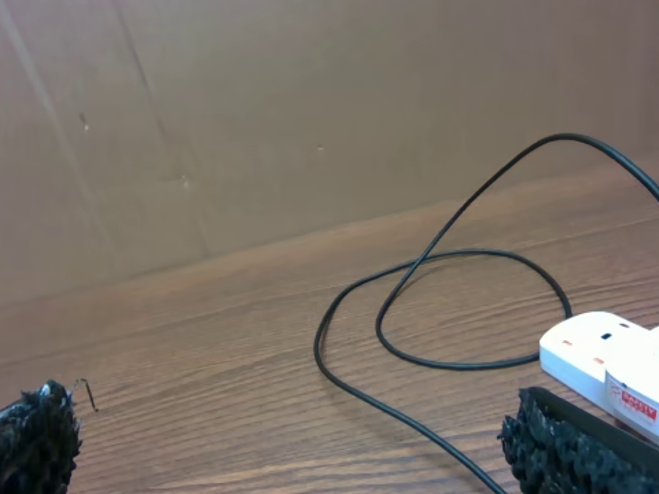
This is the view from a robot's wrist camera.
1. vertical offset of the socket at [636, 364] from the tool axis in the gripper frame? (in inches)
Shift 3.5 in down.
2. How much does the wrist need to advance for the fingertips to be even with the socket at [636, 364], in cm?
Close to 12.2 cm.
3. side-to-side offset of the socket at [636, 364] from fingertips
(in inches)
Something like 7.2 in to the right.
